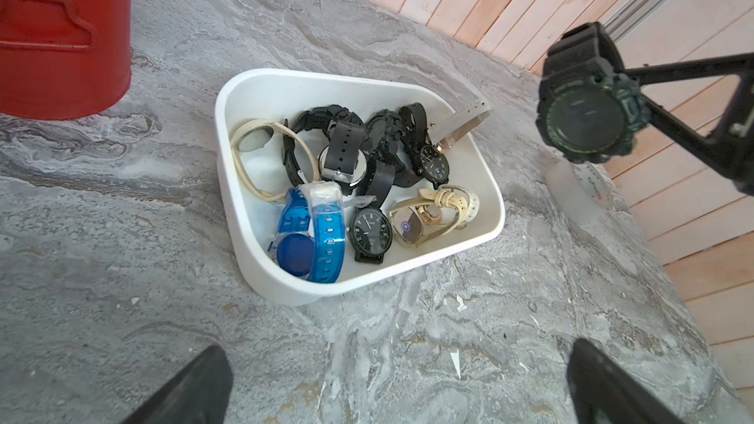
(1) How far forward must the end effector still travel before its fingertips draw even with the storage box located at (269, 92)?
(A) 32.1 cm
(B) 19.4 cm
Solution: B
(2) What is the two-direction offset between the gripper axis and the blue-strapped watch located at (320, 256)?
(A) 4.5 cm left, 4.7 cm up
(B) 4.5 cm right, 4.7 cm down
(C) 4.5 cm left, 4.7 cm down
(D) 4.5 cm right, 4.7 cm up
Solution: C
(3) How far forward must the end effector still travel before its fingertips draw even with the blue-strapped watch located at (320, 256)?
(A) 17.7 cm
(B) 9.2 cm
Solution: B
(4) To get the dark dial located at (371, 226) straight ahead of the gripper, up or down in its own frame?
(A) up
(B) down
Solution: B
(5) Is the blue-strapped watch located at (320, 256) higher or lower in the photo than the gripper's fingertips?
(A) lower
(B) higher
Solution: B
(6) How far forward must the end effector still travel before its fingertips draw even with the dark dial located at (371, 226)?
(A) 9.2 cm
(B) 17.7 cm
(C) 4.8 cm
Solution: B
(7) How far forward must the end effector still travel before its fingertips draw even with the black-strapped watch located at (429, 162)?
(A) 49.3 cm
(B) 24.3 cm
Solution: B
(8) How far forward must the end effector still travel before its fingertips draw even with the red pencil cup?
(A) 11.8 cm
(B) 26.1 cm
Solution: A
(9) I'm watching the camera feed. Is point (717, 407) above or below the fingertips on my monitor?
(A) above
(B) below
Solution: B
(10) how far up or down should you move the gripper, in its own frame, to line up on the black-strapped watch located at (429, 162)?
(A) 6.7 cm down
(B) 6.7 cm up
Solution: A
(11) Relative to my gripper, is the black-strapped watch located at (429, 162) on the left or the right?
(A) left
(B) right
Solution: B
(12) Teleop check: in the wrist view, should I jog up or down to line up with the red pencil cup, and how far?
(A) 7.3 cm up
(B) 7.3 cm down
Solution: A
